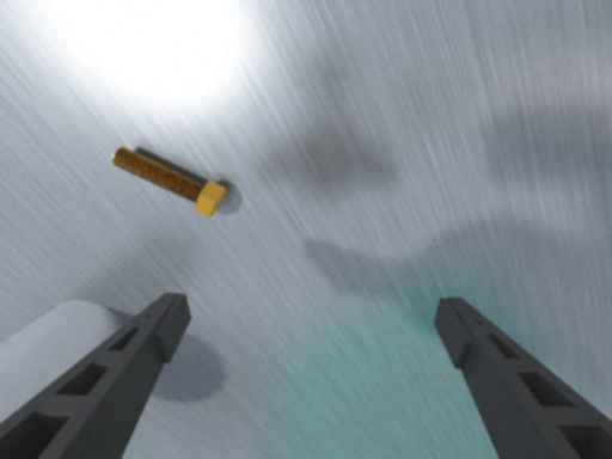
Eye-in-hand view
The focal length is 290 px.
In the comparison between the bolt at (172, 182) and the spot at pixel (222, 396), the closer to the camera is the bolt at (172, 182).
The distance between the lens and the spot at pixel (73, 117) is 0.135 m.
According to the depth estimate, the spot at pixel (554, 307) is 0.164 m from the camera.
